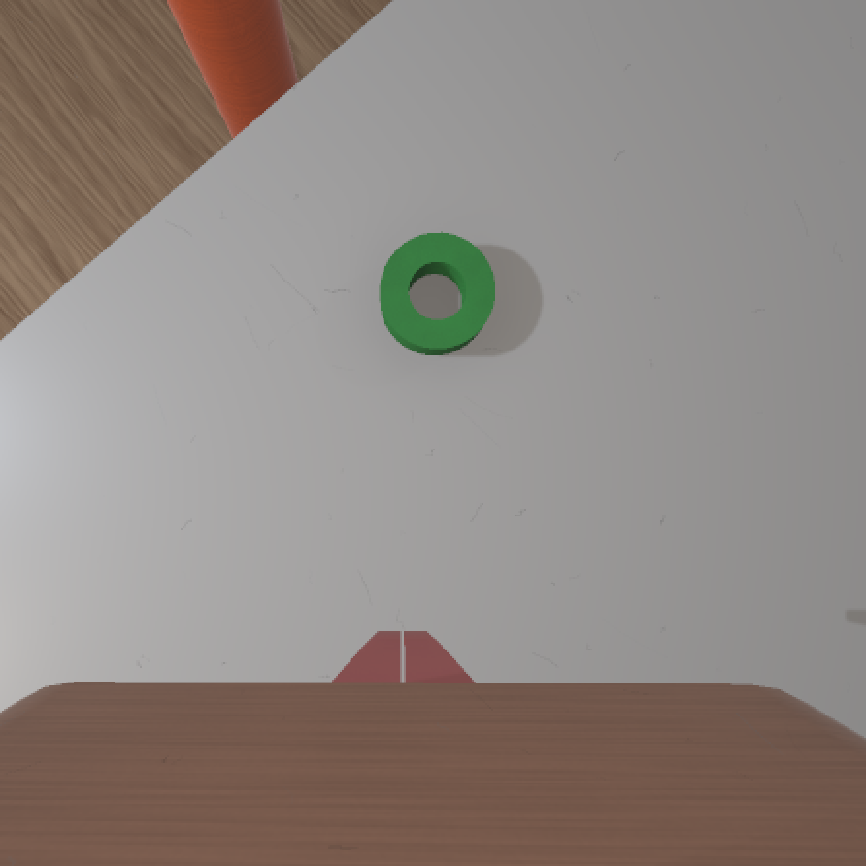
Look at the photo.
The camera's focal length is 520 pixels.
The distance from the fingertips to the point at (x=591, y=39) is 35.4 centimetres.
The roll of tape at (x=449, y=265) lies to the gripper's right.
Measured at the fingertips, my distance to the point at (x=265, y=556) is 16.3 centimetres.
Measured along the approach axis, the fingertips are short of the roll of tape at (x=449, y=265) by 12.6 centimetres.
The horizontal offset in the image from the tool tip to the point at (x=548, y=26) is 8.6 centimetres to the right.
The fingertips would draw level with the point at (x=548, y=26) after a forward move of 14.6 centimetres.
